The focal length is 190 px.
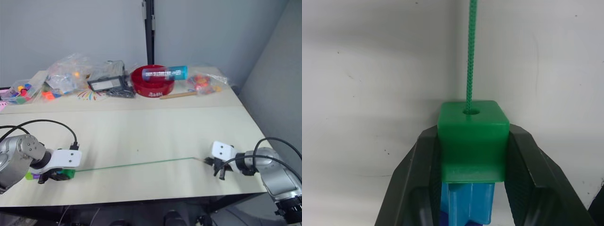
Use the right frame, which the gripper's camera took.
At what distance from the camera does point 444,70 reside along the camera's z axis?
8.8 centimetres

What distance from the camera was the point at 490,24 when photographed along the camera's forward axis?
0.257 ft

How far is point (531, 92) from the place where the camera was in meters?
0.091

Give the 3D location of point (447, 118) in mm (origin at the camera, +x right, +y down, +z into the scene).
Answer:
(-2, 2, 77)

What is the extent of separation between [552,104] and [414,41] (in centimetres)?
7.3

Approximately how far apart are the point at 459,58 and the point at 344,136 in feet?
0.259

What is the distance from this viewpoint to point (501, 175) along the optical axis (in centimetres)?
8.1

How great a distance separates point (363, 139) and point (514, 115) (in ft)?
0.281

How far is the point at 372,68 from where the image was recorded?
0.089m

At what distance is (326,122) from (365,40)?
0.175 feet

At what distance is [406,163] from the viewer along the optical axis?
0.067 m

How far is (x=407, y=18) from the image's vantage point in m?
0.079

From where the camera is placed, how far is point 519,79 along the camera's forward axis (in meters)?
0.088

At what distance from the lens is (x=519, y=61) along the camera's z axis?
0.085 meters

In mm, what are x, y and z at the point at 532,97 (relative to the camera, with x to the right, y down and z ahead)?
(39, -7, 92)

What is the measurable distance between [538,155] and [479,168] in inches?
1.00

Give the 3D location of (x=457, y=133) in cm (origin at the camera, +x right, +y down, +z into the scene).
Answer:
(0.2, 0.8, 7.4)
